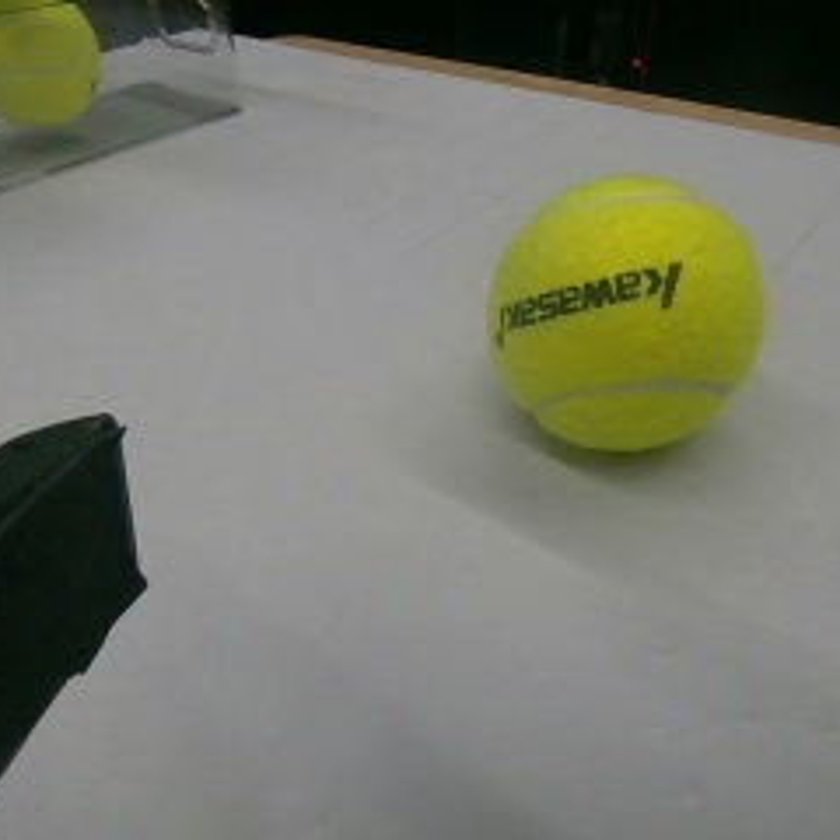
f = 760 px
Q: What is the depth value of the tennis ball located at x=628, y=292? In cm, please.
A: Approximately 15.8 cm.
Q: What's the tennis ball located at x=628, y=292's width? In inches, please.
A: That'd be about 2.3 in.
